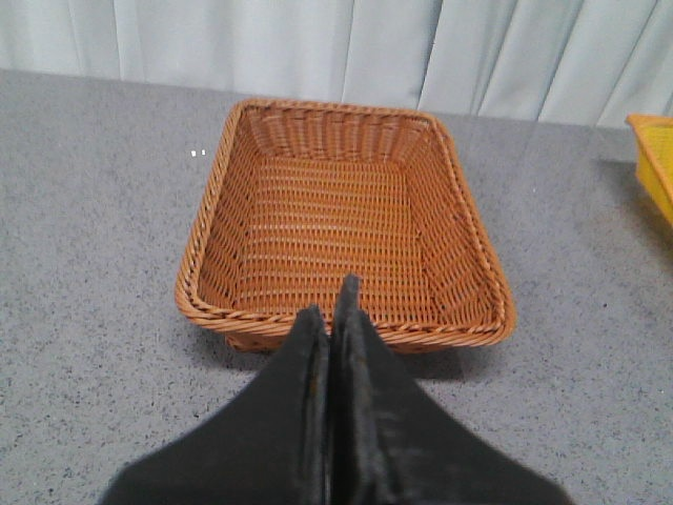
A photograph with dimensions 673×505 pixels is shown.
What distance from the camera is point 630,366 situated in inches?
17.04

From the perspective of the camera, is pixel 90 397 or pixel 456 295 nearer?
pixel 90 397

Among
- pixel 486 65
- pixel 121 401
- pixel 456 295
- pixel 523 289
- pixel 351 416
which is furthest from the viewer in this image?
pixel 486 65

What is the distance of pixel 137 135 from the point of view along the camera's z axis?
2.075ft

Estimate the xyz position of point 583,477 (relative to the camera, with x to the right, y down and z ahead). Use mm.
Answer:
(166, 168, 352)

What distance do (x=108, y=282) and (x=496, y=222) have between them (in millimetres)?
397

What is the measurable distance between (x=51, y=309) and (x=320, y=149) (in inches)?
12.91

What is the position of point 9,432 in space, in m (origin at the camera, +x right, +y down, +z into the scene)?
(-0.211, 0.131, 0.333)

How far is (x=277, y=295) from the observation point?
1.413 feet

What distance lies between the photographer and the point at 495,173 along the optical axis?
0.657m

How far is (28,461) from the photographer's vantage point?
12.62 inches

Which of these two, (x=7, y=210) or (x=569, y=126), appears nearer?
(x=7, y=210)

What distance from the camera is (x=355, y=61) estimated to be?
0.725 m

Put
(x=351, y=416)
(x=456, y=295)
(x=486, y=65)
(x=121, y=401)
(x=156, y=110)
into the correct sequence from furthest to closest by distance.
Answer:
1. (x=486, y=65)
2. (x=156, y=110)
3. (x=456, y=295)
4. (x=121, y=401)
5. (x=351, y=416)

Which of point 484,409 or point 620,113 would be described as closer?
point 484,409

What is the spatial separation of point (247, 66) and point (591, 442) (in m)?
0.611

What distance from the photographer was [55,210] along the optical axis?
506mm

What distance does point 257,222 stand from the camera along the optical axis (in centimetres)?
50.7

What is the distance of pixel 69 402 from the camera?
0.354 metres

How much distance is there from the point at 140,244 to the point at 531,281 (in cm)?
37.4

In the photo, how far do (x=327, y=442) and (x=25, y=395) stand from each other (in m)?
0.344

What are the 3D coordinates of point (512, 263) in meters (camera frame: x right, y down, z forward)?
(0.176, 0.035, 0.520)

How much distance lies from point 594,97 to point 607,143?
0.241ft
